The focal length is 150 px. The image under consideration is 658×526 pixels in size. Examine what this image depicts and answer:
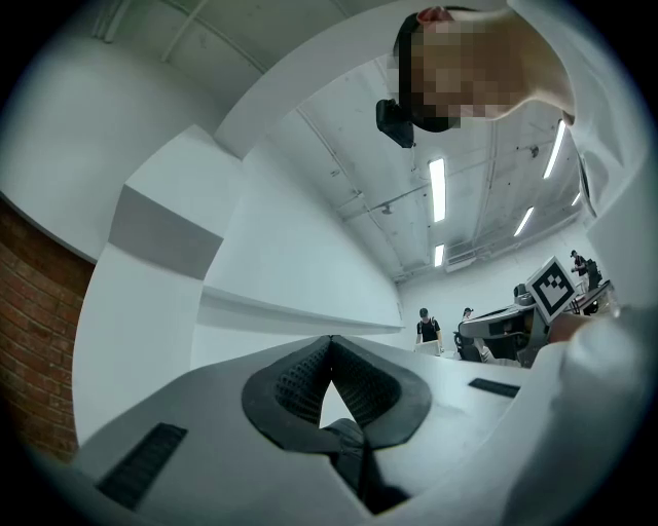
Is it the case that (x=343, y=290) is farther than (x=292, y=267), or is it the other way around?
(x=343, y=290)

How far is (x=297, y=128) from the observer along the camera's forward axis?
4.363 ft

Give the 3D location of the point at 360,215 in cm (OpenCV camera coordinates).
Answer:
(49.4, -78.3, 247.8)

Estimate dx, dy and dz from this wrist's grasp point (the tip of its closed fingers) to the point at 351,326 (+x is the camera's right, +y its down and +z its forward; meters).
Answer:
(0.251, 0.741, 1.744)

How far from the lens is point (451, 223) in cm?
325.4

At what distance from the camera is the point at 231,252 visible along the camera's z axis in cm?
72.2

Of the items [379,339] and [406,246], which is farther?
[406,246]

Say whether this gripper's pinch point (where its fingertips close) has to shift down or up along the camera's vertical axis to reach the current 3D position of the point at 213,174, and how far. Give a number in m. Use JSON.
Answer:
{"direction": "up", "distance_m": 0.450}

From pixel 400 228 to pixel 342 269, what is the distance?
2124 mm

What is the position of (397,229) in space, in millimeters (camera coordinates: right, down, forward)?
(1480, -732, 3249)

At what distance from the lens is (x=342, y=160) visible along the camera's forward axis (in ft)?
6.203

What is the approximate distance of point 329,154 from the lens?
163.1 cm

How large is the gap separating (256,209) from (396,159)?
2047 millimetres

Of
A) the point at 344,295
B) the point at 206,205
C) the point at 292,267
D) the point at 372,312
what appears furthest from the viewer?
the point at 372,312

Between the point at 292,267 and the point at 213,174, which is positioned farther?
the point at 292,267

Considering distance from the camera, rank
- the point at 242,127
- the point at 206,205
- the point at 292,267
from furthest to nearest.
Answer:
the point at 292,267
the point at 242,127
the point at 206,205

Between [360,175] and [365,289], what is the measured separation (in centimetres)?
172.3

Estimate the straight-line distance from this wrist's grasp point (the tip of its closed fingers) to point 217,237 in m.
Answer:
0.609

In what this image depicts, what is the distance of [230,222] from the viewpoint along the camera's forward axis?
760 millimetres

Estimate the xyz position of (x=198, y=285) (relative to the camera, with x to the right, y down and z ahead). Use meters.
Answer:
(-0.538, 0.092, 0.525)

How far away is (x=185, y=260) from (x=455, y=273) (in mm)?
6182

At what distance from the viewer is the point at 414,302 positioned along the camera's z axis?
478.4cm

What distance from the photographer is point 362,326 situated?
2.139 metres

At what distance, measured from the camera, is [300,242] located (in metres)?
1.289

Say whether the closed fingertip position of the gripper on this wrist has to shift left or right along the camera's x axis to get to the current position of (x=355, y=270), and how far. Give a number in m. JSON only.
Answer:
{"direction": "right", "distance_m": 0.347}

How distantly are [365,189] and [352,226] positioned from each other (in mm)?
719

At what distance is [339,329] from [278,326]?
0.835m
